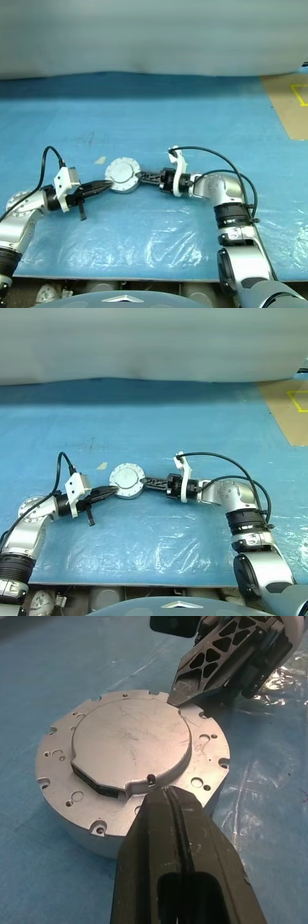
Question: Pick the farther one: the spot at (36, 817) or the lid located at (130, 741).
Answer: The spot at (36, 817).

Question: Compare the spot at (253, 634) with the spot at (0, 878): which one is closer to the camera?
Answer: The spot at (0, 878).

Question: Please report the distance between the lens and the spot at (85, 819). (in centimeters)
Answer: 10.0 cm.

